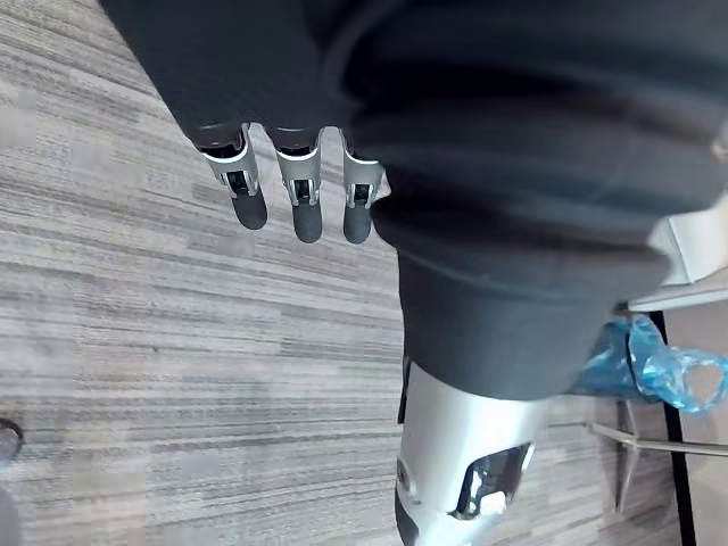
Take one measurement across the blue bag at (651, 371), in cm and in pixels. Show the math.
Real span ≈ 19.1 cm
Endpoints: (647, 400), (658, 330)
Span in the image = sqrt((658 - 647)^2 + (400 - 330)^2) = 71 px
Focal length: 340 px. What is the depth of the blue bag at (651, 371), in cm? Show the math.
Depth = focal length * real span / span in the image = 340 * 19.1 / 71 = 91.5 cm
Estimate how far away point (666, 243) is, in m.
1.01
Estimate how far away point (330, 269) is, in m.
0.66
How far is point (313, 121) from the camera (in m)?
0.09
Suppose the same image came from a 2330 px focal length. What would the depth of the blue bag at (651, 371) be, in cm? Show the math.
Depth = focal length * real span / span in the image = 2330 * 19.1 / 71 = 626.8 cm
